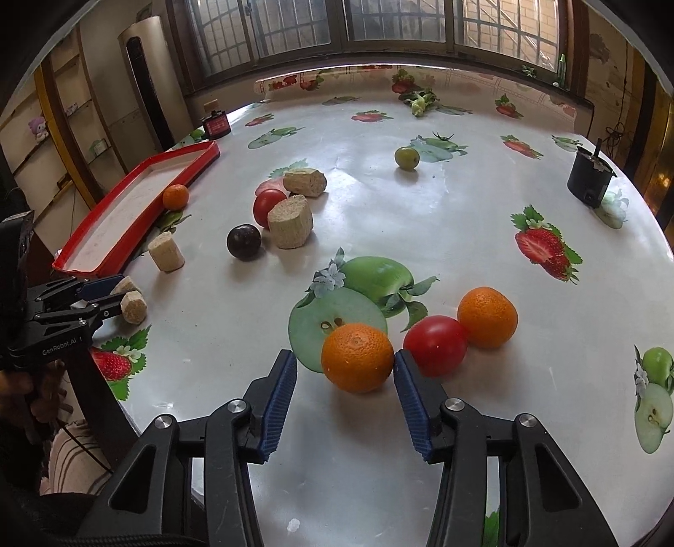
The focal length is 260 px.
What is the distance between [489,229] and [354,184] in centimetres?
13.7

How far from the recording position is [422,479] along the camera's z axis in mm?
96

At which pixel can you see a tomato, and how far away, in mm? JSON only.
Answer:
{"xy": [436, 345], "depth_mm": 113}

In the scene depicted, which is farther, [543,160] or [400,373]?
[543,160]

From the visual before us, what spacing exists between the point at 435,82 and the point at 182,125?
1952 millimetres

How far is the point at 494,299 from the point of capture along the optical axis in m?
0.12

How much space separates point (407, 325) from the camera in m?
0.15

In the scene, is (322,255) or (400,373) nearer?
(400,373)

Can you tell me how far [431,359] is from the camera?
113 mm

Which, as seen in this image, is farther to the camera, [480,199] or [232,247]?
[480,199]

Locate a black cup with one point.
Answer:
(589, 177)

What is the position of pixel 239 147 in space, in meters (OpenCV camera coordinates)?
(-0.180, -0.245, 0.373)

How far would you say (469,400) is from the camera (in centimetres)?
11.7

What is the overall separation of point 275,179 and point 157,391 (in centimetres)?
24.6

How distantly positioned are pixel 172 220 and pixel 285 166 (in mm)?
157

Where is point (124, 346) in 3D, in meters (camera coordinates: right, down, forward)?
(-0.177, 0.046, 0.150)

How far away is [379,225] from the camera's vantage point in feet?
0.67

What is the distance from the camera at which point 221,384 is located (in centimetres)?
13.7

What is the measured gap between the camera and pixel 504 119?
1.283 feet
